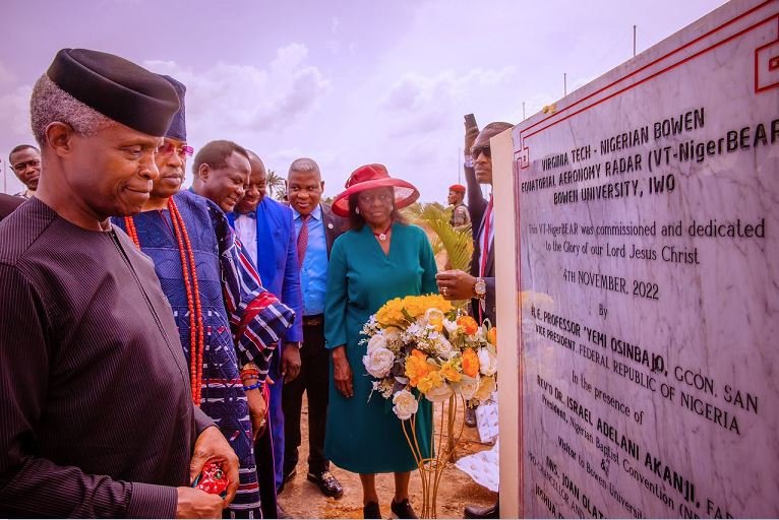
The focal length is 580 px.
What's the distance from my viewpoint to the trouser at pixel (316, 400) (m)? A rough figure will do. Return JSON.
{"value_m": 2.9}
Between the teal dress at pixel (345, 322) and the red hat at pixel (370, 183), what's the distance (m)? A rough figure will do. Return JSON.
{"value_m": 0.6}
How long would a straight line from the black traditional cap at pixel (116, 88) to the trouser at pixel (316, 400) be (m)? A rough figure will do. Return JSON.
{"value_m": 2.0}
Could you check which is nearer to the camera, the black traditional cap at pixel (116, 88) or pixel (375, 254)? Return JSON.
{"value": "black traditional cap at pixel (116, 88)"}
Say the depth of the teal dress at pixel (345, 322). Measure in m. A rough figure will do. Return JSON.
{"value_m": 2.5}
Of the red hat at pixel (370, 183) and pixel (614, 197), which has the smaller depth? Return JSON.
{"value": "pixel (614, 197)"}
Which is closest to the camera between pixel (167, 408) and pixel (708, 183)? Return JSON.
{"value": "pixel (708, 183)"}
